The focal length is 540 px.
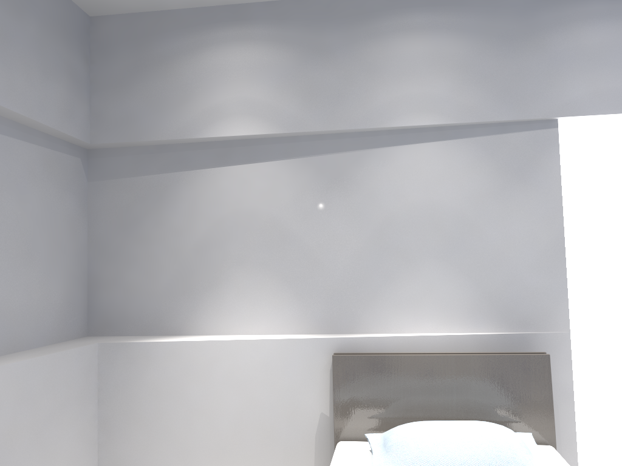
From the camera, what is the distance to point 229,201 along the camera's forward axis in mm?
3041

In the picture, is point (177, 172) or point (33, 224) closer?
point (33, 224)

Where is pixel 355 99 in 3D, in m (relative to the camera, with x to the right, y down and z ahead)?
(0.24, -0.72, 2.90)

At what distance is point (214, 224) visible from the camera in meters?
3.05

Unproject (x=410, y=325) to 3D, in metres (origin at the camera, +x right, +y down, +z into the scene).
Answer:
(0.53, 0.49, 2.85)

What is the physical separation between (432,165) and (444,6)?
0.85 m

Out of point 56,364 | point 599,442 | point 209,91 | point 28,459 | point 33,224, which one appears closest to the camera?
point 28,459

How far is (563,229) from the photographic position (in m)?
2.76

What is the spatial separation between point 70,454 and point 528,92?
9.51 feet

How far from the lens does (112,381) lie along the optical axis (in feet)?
9.17

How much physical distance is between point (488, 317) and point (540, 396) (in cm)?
45

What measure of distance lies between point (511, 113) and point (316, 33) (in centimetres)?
113

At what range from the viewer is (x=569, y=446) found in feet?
8.83

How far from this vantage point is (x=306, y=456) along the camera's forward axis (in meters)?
2.73

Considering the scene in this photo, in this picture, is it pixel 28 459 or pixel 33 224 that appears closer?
pixel 28 459

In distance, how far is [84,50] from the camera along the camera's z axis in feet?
9.98

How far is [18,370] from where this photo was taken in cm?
226

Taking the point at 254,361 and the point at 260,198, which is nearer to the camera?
the point at 254,361

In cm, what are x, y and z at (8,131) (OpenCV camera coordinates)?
(-142, -48, 253)

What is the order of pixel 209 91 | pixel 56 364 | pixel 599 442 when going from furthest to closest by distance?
pixel 599 442, pixel 209 91, pixel 56 364

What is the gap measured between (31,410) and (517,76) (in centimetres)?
282

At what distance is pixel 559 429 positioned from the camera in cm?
270

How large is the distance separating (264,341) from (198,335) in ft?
1.51
